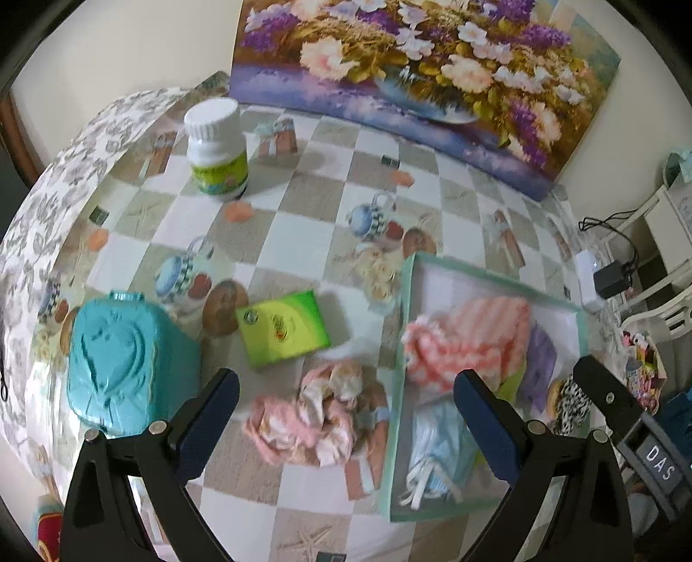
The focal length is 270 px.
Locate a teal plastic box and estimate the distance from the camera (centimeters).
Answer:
(121, 368), 9.9 centimeters

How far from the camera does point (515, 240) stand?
0.32 metres

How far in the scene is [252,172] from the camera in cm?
27.4

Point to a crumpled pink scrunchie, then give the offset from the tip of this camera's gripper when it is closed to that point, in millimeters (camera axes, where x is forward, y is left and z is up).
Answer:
[312, 426], offset (36, 22, -54)

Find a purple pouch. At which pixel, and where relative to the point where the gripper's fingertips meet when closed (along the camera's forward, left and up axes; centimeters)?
(541,368), offset (9.2, -21.3, -4.2)

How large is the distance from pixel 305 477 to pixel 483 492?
180 millimetres

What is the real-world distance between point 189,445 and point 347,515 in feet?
0.58

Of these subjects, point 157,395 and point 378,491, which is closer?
point 157,395

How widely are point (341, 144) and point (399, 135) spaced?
0.359 feet

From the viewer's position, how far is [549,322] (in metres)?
0.28

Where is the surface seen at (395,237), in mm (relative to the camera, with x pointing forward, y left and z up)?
(275, -54, 64)

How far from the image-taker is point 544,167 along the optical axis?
1.096ft

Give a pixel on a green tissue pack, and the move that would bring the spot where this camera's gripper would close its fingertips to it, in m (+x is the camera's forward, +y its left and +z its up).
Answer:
(283, 329), offset (0.062, 0.045, 0.011)

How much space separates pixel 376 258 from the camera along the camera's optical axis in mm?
260

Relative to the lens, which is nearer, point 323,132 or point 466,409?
point 466,409

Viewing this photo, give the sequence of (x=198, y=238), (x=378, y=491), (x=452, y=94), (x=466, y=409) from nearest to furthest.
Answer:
(x=466, y=409), (x=378, y=491), (x=198, y=238), (x=452, y=94)

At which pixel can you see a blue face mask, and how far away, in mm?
[437, 450], 178 mm

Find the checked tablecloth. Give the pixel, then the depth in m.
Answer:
[294, 225], 0.257 m

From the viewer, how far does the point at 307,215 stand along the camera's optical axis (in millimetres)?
264

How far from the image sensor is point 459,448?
0.582ft

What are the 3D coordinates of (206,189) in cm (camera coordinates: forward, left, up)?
(22.4, 13.9, 10.8)

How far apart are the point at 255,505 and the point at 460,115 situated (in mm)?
534

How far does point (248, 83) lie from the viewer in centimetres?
29.9
